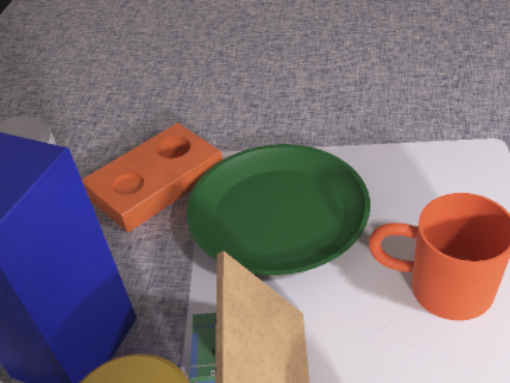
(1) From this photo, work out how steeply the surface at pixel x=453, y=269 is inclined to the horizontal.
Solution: 89 deg
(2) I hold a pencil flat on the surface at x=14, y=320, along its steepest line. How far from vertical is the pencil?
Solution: 0 deg
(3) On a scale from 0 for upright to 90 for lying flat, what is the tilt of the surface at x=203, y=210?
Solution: 57 deg
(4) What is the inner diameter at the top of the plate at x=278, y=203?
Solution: 16.1 cm
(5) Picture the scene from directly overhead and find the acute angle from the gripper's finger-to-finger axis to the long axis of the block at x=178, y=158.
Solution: 45 deg
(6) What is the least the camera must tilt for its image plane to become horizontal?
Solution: 47 deg
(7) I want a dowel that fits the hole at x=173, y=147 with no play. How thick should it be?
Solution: 3.5 cm
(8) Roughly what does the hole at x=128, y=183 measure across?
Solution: 3.0 cm
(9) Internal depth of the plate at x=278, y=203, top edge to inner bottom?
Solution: 1.4 cm
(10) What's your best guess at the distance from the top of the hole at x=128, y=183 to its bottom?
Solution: 0.5 cm
